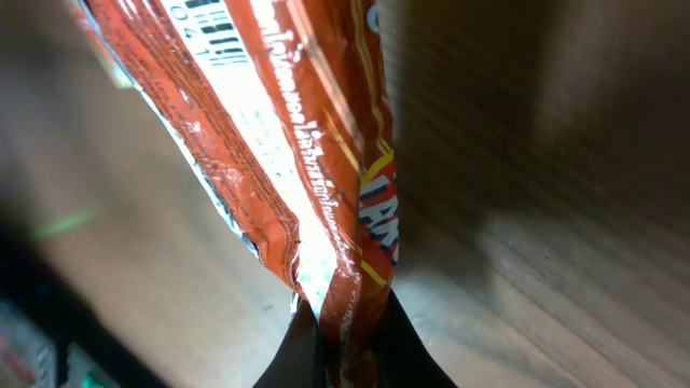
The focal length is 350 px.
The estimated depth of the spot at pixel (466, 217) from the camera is 10.1 centimeters.
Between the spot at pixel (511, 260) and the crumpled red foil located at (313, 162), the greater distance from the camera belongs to the spot at pixel (511, 260).
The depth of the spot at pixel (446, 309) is 11.2 centimeters.
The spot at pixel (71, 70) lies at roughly 15.7 centimeters from the camera.
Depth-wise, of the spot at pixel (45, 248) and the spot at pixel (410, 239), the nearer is the spot at pixel (410, 239).
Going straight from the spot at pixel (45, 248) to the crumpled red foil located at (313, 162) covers 27.8 centimeters.
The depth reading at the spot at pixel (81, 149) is 17.5 centimeters.
